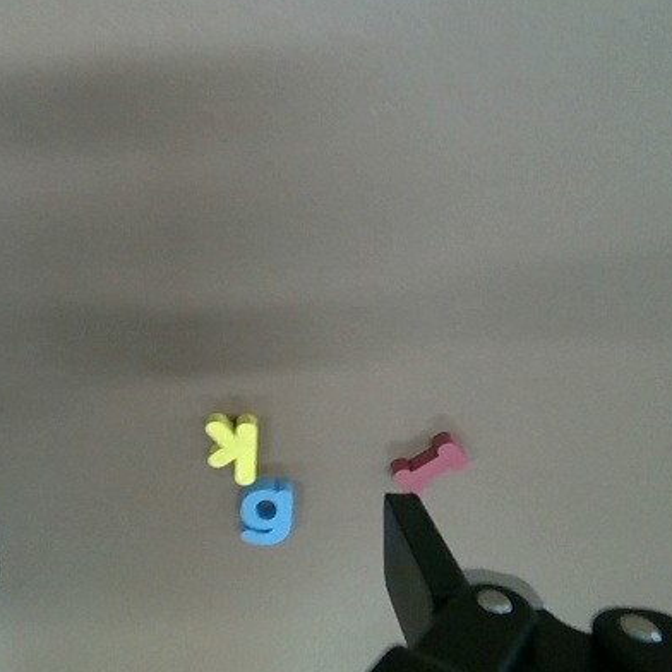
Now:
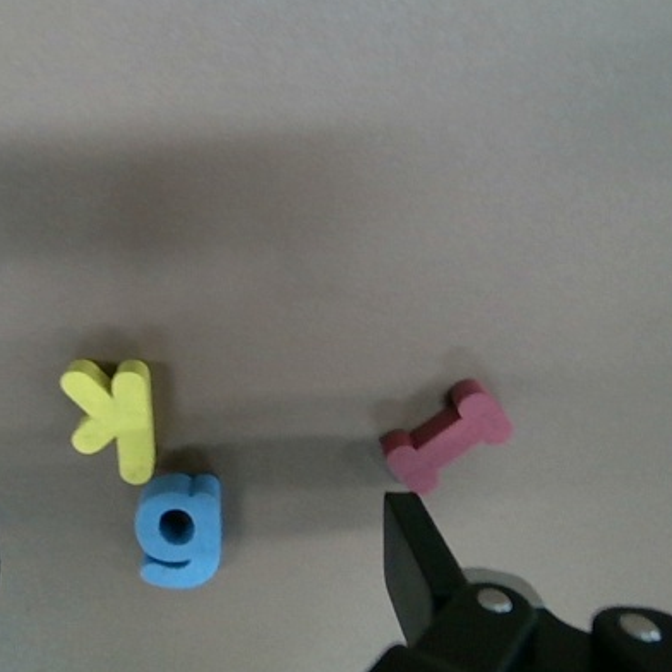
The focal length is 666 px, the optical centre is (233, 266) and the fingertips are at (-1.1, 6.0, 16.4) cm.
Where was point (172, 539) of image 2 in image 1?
[263, 517]
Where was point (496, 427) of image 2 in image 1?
[460, 461]
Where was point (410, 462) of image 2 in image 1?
[407, 478]
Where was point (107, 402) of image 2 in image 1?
[232, 439]
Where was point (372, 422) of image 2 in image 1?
[385, 453]
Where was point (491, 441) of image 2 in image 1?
[456, 469]
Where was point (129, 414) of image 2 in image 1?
[244, 446]
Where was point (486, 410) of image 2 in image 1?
[454, 451]
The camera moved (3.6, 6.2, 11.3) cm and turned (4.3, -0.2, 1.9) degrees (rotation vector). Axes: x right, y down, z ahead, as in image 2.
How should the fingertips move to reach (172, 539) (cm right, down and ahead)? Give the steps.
Same point in image 1: (263, 517)
Lens distortion: small
Without the rotation = (263, 517) rotated by (-4.3, 0.2, -1.9) degrees = (276, 575)
Disparity in x = 276 - 172 = 104 px
Pixels from centre = 276 - 233 = 43 px
Depth = (focal length × move right - pixels from centre × move ahead) / disparity = (666 × 3.6 - 43 × 11.3) / 104 = (2397.6 - 485.9) / 104 = 1911.7 / 104 = 18.4 cm
Right of the camera = (x - centre x) × depth / focal length = (172 - 233) × 18.4 / 666 = -1.7 cm
Down from the camera = (y - centre y) × depth / focal length = (539 - 266) × 18.4 / 666 = 7.5 cm
From the fingertips = (right, down, depth) - fingertips = (-1.7, 7.5, 18.4) - (-1.1, 6.0, 16.4) = (-0.6, 1.5, 2.0) cm
Between the fingers? no
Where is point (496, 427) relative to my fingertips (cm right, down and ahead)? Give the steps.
Same point in image 1: (460, 461)
Lens distortion: small
Without the rotation = (460, 461) rotated by (-4.3, 0.2, -1.9) degrees = (476, 509)
Disparity in y = 509 - 427 = 82 px
Pixels from centre = 509 - 266 = 243 px
Depth = (focal length × move down - pixels from centre × move ahead) / disparity = (666 × 6.2 - 243 × 11.3) / 82 = (4129.2 - 2745.9) / 82 = 1383.3 / 82 = 16.9 cm
Right of the camera = (x - centre x) × depth / focal length = (496 - 233) × 16.9 / 666 = 6.7 cm
Down from the camera = (y - centre y) × depth / focal length = (427 - 266) × 16.9 / 666 = 4.1 cm
From the fingertips = (right, down, depth) - fingertips = (6.7, 4.1, 16.9) - (-1.1, 6.0, 16.4) = (7.8, -1.9, 0.5) cm
Between the fingers? no
